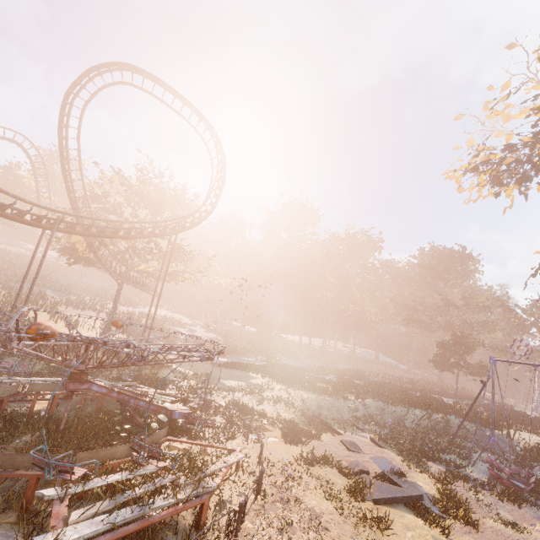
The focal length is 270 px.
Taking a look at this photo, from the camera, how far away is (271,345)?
56.7 meters

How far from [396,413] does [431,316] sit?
32.9 m

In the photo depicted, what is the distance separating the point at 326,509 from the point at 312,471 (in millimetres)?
2401

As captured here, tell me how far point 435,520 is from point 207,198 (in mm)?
23020

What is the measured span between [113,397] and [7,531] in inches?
193

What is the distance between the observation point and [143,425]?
448 inches

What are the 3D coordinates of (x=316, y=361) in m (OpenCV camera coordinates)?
(9.88, 19.32, 56.97)

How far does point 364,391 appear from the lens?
2641 cm

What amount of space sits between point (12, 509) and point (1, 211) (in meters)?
14.8

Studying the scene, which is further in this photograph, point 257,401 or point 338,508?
point 257,401

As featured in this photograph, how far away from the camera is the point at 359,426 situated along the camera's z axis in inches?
722

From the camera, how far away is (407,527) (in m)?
8.65

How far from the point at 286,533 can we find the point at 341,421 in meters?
14.1

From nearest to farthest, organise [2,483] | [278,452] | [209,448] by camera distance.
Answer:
[2,483], [209,448], [278,452]

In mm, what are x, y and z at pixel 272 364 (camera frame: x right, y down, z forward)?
(399, 12821, 36469)

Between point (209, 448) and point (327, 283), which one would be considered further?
point (327, 283)

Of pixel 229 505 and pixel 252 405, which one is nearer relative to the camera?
pixel 229 505

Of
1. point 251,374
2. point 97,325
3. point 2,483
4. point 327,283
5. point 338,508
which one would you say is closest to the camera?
point 2,483

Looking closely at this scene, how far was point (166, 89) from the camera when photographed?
22125 millimetres

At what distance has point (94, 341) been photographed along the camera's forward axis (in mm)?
9938

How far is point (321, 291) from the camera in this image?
68.3 meters

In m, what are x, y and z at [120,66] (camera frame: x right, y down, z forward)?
(-11.74, -15.98, 21.17)

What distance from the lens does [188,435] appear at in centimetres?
1105
